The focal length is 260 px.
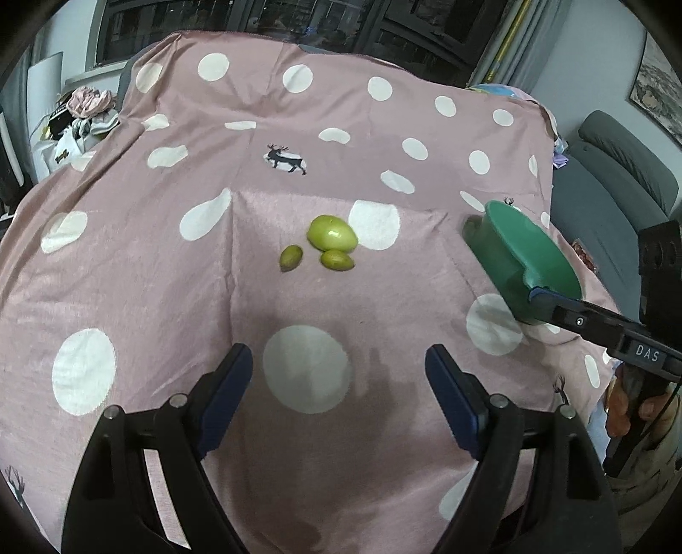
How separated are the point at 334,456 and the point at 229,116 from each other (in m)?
0.584

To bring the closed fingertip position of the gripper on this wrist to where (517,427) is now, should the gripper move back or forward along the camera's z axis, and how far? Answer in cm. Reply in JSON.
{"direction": "back", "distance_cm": 7.6}

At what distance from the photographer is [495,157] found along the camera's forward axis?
581mm

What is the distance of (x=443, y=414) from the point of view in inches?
7.05

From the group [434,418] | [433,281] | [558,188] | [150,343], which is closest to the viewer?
[150,343]

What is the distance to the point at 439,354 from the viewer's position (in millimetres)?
101

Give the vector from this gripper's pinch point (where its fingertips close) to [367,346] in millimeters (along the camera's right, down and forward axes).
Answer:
(21, 21, 78)

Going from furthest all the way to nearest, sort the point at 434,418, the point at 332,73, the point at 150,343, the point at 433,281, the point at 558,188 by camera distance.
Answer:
1. the point at 558,188
2. the point at 332,73
3. the point at 433,281
4. the point at 434,418
5. the point at 150,343

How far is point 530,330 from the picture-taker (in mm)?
283

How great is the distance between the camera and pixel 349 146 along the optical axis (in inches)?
18.93

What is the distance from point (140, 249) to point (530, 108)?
0.990m

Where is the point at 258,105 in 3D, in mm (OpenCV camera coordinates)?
(-177, -367, 445)

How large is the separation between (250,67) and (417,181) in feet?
1.405

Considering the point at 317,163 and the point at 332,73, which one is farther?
the point at 332,73

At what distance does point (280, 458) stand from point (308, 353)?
0.081 m

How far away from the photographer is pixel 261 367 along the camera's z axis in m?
0.162

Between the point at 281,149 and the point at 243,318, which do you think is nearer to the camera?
the point at 243,318

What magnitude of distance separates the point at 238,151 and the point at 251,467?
0.394 meters

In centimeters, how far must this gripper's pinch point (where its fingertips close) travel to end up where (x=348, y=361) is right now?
7.0

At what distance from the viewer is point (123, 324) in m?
0.146

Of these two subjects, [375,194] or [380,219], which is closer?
[380,219]

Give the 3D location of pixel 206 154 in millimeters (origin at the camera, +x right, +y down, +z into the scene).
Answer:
(-198, -181, 314)

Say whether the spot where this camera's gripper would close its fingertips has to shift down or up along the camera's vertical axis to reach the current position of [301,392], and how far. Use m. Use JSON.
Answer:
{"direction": "down", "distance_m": 0.042}

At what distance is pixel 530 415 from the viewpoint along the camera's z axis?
62mm

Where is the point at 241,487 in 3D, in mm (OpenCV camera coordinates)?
(-54, 112, 99)

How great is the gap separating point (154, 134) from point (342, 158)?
35.2 cm

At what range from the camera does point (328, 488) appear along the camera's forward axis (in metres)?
0.118
